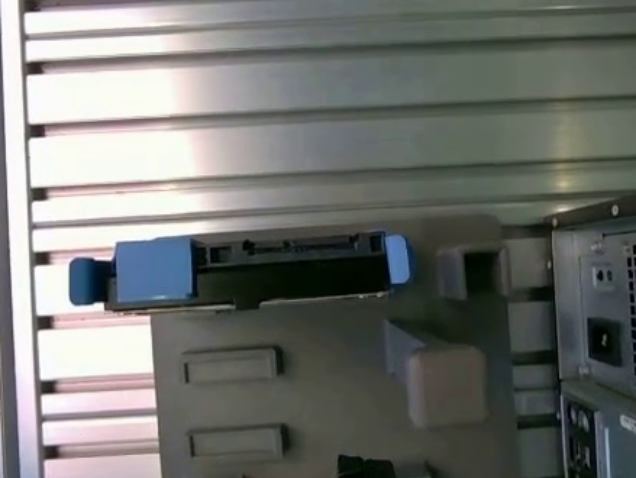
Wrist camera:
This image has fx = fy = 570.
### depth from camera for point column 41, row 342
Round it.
Approximately 35 cm.

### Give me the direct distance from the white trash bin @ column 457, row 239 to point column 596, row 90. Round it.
I can't find the white trash bin in this picture.

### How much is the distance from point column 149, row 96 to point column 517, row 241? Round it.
About 25 cm apart.

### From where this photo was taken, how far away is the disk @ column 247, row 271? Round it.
About 20 cm from the camera.

